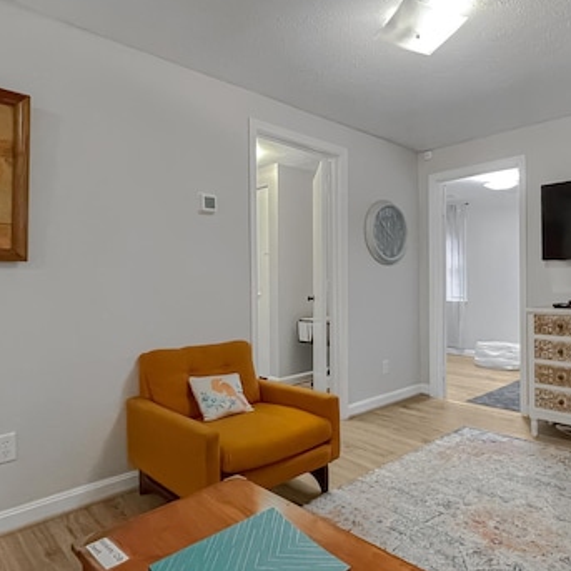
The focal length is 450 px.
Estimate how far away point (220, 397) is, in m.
2.430
